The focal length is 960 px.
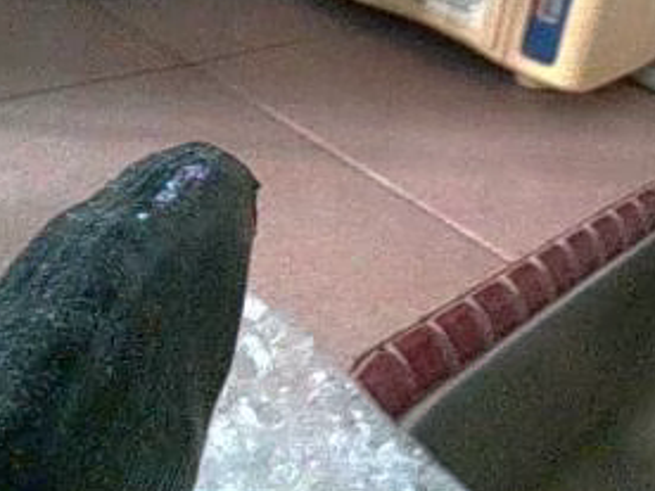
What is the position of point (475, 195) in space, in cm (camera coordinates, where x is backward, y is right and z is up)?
(-35.9, 5.7, 2.0)

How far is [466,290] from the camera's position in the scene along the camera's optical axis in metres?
0.31

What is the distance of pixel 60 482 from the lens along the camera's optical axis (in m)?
0.07

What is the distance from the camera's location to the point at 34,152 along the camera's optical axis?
0.34 metres

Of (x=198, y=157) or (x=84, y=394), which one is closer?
(x=84, y=394)

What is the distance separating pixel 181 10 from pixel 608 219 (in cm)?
23.0

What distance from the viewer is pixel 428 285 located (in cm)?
30.8

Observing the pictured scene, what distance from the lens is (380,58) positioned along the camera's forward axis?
450mm

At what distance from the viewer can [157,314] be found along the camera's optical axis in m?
0.08

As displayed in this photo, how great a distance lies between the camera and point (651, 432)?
17.54 inches

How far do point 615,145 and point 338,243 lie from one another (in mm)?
163

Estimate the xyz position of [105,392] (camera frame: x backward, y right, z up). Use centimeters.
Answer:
(-7.0, -1.5, -1.0)

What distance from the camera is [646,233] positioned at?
0.38m

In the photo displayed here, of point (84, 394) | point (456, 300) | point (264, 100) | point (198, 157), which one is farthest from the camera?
point (264, 100)

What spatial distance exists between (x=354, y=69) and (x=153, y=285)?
36.9 cm

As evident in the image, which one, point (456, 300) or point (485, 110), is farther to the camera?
point (485, 110)

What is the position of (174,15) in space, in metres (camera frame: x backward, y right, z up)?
(-0.455, -0.072, 0.110)

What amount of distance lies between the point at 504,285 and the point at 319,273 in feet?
0.20

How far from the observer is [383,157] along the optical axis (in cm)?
37.2

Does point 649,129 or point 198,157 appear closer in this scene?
point 198,157

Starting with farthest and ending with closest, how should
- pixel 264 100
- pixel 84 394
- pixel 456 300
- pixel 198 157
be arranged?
1. pixel 264 100
2. pixel 456 300
3. pixel 198 157
4. pixel 84 394

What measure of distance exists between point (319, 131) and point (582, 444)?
0.18 metres

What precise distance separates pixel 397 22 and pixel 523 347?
23.6 centimetres
